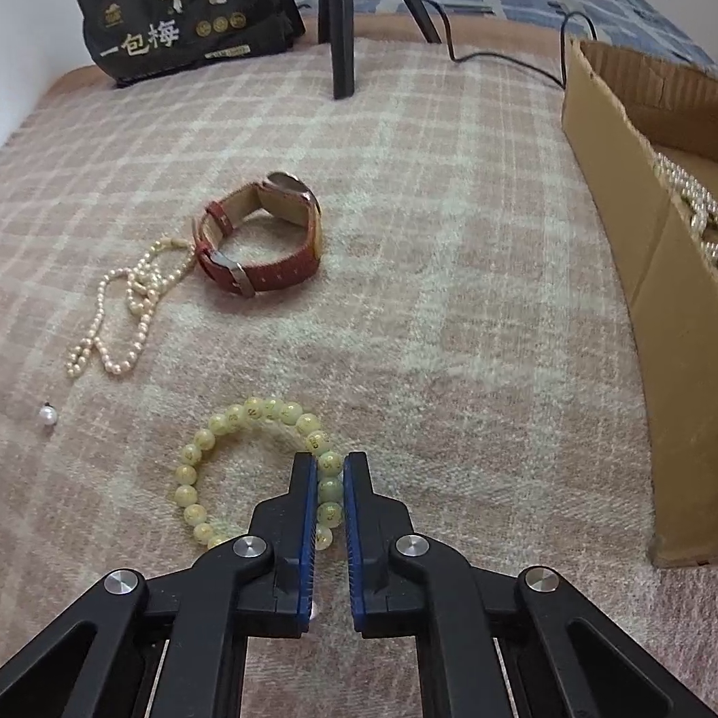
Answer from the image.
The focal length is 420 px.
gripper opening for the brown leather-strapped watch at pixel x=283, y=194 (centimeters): 5.5
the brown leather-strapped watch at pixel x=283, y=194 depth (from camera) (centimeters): 17.8
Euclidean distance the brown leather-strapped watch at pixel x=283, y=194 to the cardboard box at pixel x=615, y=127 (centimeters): 14.8
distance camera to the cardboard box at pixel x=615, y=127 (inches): 4.7
